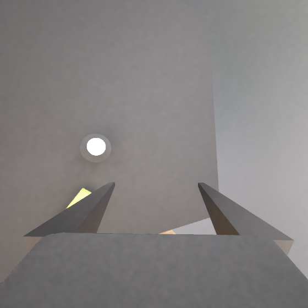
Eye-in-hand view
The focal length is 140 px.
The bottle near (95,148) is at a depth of twenty-three centimetres.
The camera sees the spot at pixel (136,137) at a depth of thirty-nine centimetres.
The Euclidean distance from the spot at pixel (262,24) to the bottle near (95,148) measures two hundred seventy-nine centimetres.
